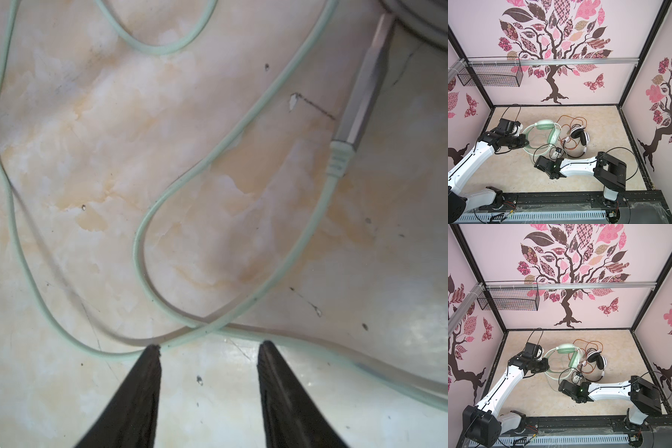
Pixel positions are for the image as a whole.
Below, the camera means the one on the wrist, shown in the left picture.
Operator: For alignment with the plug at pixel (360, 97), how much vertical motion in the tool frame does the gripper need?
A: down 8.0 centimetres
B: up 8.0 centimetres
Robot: B
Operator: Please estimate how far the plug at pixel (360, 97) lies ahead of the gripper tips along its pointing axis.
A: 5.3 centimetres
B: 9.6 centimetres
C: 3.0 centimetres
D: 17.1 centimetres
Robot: A
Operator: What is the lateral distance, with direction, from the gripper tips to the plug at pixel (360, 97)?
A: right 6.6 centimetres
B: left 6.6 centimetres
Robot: A
